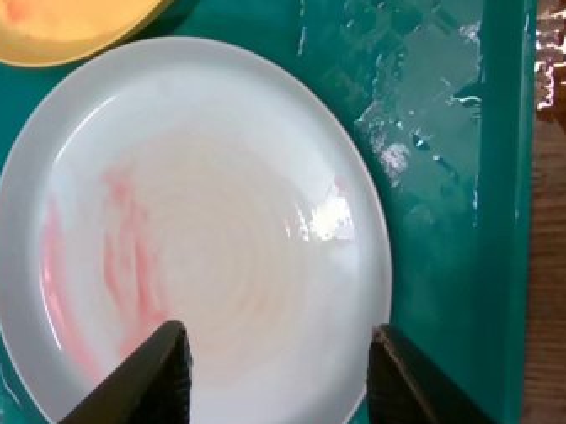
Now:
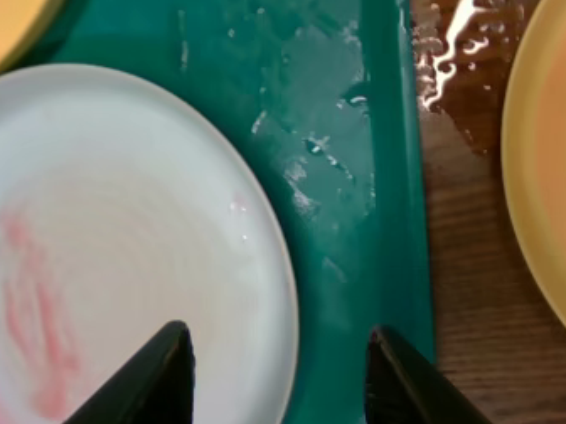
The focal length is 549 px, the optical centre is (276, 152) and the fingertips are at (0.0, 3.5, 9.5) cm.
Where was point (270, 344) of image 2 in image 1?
[356, 325]
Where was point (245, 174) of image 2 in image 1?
[353, 160]
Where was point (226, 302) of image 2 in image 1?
[318, 279]
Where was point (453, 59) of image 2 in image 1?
out of view
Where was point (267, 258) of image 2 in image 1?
[363, 243]
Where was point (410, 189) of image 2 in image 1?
[516, 192]
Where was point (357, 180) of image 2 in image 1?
[460, 178]
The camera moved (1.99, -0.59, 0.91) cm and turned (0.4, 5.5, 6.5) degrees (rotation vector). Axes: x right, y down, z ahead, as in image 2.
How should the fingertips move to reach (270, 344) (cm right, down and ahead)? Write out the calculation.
In image 1: (356, 325)
Lens distortion: small
Corrected for the turn = (356, 325) rotated by (-0.4, -5.5, -6.5) degrees = (322, 320)
Parallax in x = 322 - 270 = 52 px
Pixels from centre = 322 - 276 = 46 px
Depth = (focal length × move right - pixels from centre × move ahead) / parallax = (549 × 1.99 - 46 × 0.91) / 52 = (1092.51 - 41.86) / 52 = 1050.65 / 52 = 20.2 cm
Right of the camera = (x - centre x) × depth / focal length = (270 - 276) × 20.2 / 549 = -0.2 cm
Down from the camera = (y - centre y) × depth / focal length = (344 - 152) × 20.2 / 549 = 7.1 cm
Offset = (right, down, depth) - fingertips = (-0.2, 7.1, 20.2) - (0.0, 3.5, 9.5) = (-0.2, 3.6, 10.7) cm
Between the fingers? no
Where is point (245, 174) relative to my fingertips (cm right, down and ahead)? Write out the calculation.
In image 1: (353, 160)
Lens distortion: small
Corrected for the turn = (353, 160) rotated by (-0.4, -5.5, -6.5) degrees = (301, 158)
Parallax in x = 301 - 245 = 56 px
Pixels from centre = 301 - 276 = 25 px
Depth = (focal length × move right - pixels from centre × move ahead) / parallax = (549 × 1.99 - 25 × 0.91) / 56 = (1092.51 - 22.75) / 56 = 1069.76 / 56 = 19.1 cm
Right of the camera = (x - centre x) × depth / focal length = (245 - 276) × 19.1 / 549 = -1.1 cm
Down from the camera = (y - centre y) × depth / focal length = (174 - 152) × 19.1 / 549 = 0.8 cm
Offset = (right, down, depth) - fingertips = (-1.1, 0.8, 19.1) - (0.0, 3.5, 9.5) = (-1.1, -2.7, 9.6) cm
Between the fingers? no
